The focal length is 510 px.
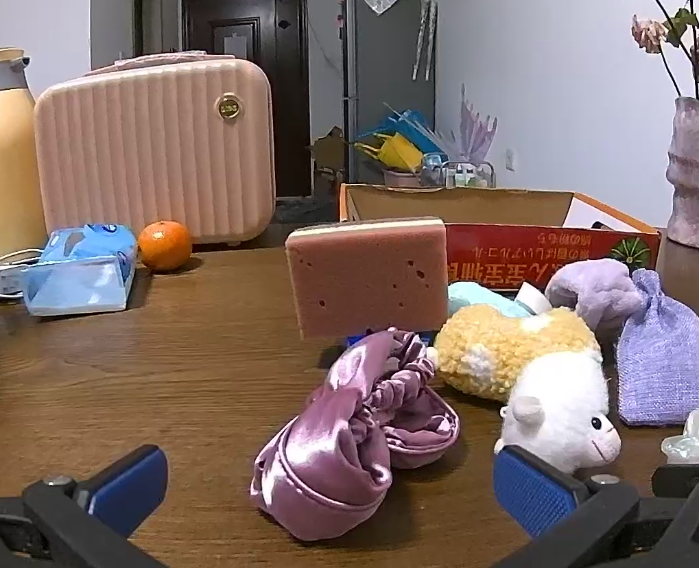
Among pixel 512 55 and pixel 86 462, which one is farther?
pixel 512 55

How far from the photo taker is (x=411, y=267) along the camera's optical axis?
1.047 ft

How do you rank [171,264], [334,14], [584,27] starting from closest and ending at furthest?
[171,264]
[584,27]
[334,14]

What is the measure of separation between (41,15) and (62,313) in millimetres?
2749

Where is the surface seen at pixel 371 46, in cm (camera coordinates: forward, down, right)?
(294.9, -147.3, 14.4)

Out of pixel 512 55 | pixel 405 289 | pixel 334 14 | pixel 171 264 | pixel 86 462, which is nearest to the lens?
pixel 86 462

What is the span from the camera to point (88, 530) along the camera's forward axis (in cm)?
7.0

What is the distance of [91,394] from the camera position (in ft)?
1.03

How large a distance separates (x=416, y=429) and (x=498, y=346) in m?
0.07

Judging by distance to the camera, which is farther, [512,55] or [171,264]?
[512,55]

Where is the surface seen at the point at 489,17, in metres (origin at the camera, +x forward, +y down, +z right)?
(2.075, -1.232, 0.645)

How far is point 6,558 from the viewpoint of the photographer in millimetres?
55

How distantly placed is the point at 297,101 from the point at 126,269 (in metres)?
4.57

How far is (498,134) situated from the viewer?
2.13m

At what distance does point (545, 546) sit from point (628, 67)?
4.753ft

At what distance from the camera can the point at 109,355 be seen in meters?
0.37

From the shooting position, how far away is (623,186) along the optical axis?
4.116 feet

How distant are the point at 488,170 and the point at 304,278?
2050mm

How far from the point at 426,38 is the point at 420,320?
308.9 cm

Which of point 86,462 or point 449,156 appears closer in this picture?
point 86,462

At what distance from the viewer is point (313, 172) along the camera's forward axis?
4.88m

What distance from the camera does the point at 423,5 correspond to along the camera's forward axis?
9.398ft

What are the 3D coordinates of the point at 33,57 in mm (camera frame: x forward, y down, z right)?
(2272, -1310, -1735)
